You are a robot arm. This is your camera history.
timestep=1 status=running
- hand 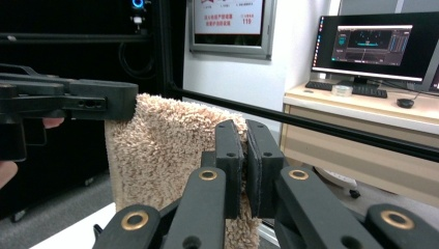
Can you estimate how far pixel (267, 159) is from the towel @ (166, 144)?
Just about 3.5 in.
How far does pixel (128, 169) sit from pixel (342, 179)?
About 68.8 in.
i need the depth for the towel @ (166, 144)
I'd say 5.9 in.
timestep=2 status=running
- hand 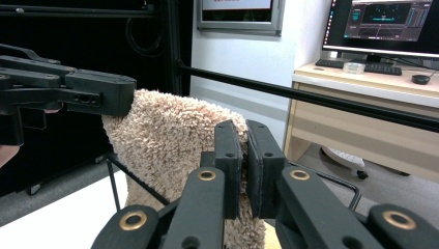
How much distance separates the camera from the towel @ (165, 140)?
The camera is 5.6 in from the towel @ (165, 140).
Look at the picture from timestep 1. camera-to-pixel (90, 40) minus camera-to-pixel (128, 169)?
It's 37.3 in farther away.
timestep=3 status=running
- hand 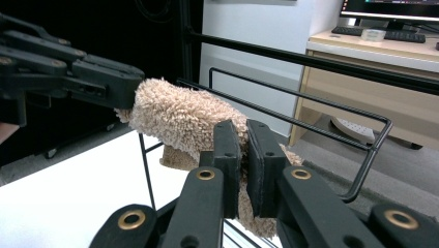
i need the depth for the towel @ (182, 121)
It's roughly 5.1 in from the lens.
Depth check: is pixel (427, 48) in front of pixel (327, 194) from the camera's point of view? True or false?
False
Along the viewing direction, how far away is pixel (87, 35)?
Roughly 46.4 in.
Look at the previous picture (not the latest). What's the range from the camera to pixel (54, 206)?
I'd say 19.3 in.
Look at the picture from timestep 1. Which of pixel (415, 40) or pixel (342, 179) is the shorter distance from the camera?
It looks like pixel (415, 40) is nearer.
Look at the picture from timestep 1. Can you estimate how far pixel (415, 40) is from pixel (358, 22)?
Around 11.9 in.
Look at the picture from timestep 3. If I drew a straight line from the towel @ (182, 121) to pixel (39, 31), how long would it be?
It comes to 5.0 in.
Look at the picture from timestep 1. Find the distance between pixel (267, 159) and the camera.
Estimated at 3.1 in.
